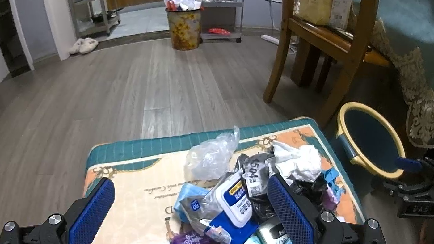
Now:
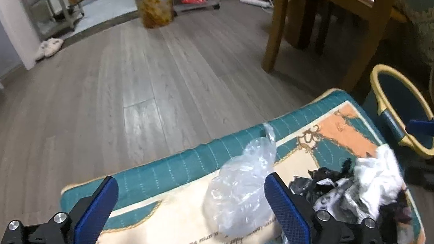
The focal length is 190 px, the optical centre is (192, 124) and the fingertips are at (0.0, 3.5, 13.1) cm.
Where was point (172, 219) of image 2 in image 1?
[165, 169]
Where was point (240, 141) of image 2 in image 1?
[218, 134]
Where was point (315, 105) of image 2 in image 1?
[279, 123]
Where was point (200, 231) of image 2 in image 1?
[180, 179]
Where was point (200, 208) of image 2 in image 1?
[183, 166]
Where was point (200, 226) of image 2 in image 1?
[180, 176]
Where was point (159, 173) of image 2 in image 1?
[163, 143]
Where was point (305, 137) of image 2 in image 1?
[264, 141]
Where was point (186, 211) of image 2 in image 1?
[174, 166]
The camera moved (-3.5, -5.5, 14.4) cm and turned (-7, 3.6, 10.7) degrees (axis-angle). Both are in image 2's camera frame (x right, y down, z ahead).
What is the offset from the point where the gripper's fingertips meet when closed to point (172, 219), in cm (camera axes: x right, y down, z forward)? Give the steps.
In image 1: (165, 169)
Lens distortion: too large to triangulate
Estimated depth ≈ 19.0 cm
Right of the camera ≈ -2.2 cm
Down from the camera ≈ 10.4 cm
Offset = (right, down, depth) - fingertips = (-2.2, 10.4, 19.0) - (0.0, 3.5, 13.1) = (-2.2, 6.9, 5.9) cm
Between the fingers? no
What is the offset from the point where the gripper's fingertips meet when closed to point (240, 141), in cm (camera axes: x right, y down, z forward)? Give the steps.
In image 1: (218, 134)
Lens distortion: small
Corrected for the turn = (218, 134) rotated by (7, -3.6, -10.7) degrees = (205, 107)
Disparity in x = 205 - 240 = -35 px
Pixels from centre = 205 - 192 = 13 px
Depth = (focal length * move right - pixels from centre * move ahead) / disparity = (190 * (-3.5) - 13 * 14.4) / (-35) = (-665 - 187.2) / (-35) = -852.2 / (-35) = 24.3 cm
Right of the camera ≈ 6.4 cm
Down from the camera ≈ 2.2 cm
Offset = (right, down, depth) - fingertips = (6.4, 2.2, 24.3) - (0.0, 3.5, 13.1) = (6.4, -1.3, 11.2) cm
Between the fingers? no
